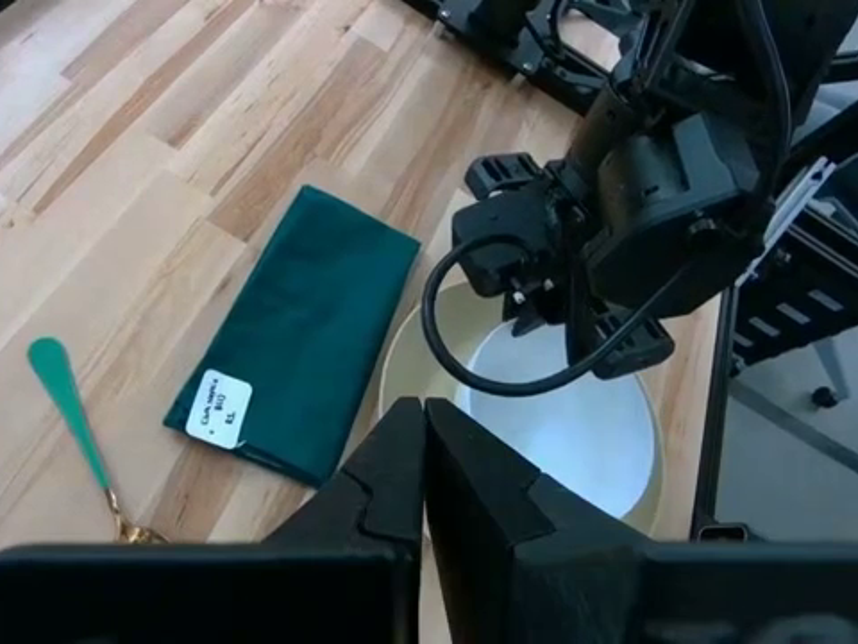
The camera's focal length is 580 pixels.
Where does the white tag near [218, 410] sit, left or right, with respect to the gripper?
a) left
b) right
a) left

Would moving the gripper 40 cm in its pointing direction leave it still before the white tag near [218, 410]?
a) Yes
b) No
b) No

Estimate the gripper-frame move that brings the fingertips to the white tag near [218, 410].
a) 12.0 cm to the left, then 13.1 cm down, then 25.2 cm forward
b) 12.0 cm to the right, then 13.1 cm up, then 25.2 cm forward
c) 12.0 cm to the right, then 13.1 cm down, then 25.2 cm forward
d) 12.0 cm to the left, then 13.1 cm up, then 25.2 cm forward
a) 12.0 cm to the left, then 13.1 cm down, then 25.2 cm forward

